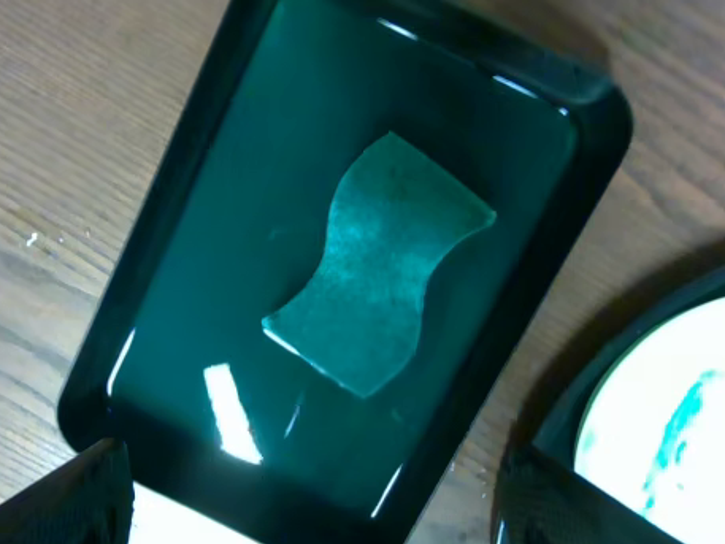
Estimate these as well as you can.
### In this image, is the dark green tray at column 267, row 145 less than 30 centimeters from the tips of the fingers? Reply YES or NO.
YES.

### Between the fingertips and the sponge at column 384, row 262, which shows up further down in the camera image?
The fingertips.

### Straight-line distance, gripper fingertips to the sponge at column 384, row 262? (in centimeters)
~16.6 centimeters.

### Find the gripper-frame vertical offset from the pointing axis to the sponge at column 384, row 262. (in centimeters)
2.8 centimeters down.

